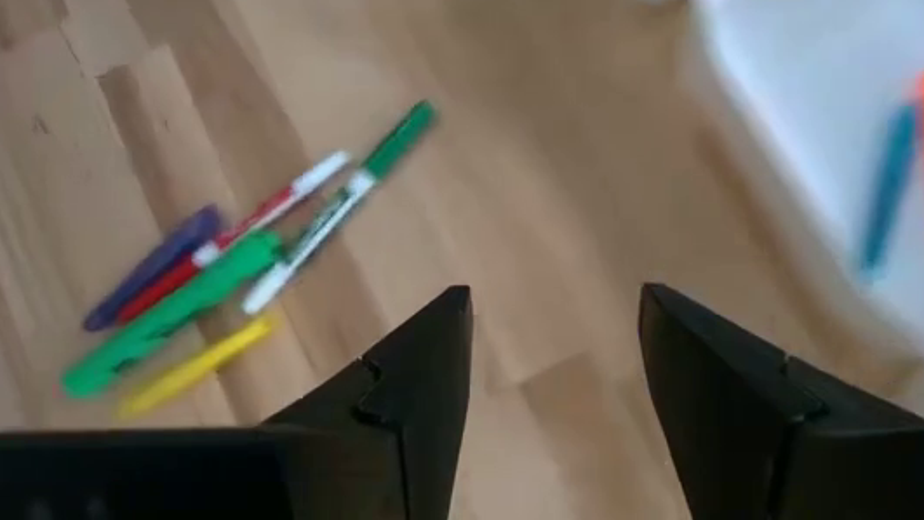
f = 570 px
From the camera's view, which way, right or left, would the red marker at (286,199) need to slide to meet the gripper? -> Right
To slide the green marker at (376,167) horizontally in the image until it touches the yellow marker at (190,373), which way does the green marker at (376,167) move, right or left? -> Left
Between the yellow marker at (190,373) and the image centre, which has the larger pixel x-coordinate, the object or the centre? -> The centre
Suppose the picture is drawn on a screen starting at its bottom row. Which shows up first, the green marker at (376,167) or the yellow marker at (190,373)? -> The yellow marker
